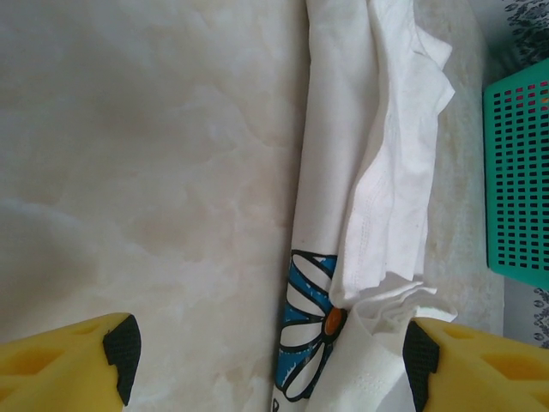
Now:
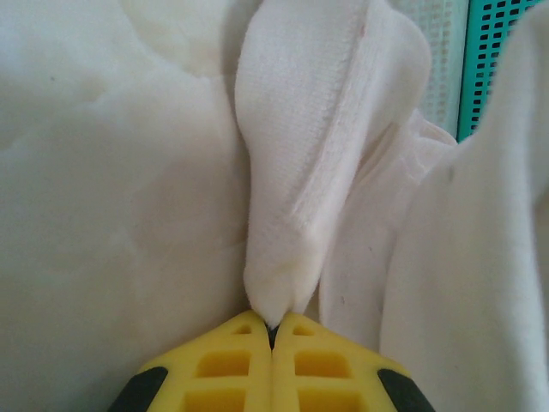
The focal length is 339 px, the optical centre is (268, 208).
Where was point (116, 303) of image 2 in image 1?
[226, 228]
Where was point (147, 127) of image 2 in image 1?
[247, 161]
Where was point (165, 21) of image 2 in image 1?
[257, 123]
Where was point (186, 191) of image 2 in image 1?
[258, 192]
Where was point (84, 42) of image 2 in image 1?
[231, 130]
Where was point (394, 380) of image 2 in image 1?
on the gripper
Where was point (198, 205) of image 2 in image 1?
[263, 200]
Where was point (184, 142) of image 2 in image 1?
[260, 171]
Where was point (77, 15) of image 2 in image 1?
[230, 121]
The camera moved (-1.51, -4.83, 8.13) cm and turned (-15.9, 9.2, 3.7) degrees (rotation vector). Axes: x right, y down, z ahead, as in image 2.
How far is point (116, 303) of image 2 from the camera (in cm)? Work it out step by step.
Same point in image 1: (226, 228)
Lens distortion: small
With the camera's turn undone = (226, 228) rotated by (15.9, -9.2, -3.7) degrees = (166, 136)
Shift in y = 136 - 303 = -167 px
Pixels from centre = 136 - 208 = -72 px
Depth = (focal length * move down - pixels from centre * move ahead) / shift = (339 * (-4.83) - (-72) * 8.13) / (-167) = (-1637.37 - (-585.36)) / (-167) = -1052.01 / (-167) = 6.3 cm
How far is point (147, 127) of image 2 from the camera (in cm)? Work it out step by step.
Same point in image 1: (247, 161)
Lens distortion: small
With the camera's turn undone = (247, 161) rotated by (15.9, -9.2, -3.7) degrees = (180, 59)
Shift in y = 59 - 127 = -68 px
Pixels from centre = 59 - 208 = -149 px
Depth = (focal length * move down - pixels from centre * move ahead) / shift = (339 * (-4.83) - (-149) * 8.13) / (-68) = (-1637.37 - (-1211.37)) / (-68) = -426 / (-68) = 6.3 cm
